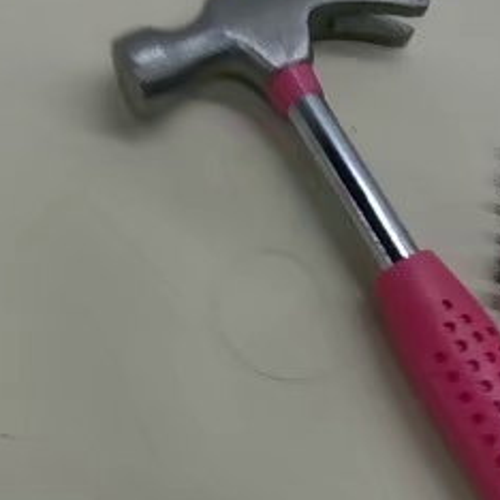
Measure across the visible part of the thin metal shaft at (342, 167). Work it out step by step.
True span ≈ 4.4 cm
Endpoints: (300, 99), (401, 260)
Span in pixels = sqrt((401 - 300)^2 + (260 - 99)^2) = 190 px
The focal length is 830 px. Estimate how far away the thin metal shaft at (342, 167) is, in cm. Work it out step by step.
Depth = focal length * true span / span in pixels = 830 * 4.4 / 190 = 19.2 cm
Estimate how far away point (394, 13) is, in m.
0.202
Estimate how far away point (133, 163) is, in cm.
18.9
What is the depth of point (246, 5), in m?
0.195
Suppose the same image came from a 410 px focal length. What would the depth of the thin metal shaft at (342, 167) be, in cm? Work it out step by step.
Depth = focal length * true span / span in pixels = 410 * 4.4 / 190 = 9.5 cm
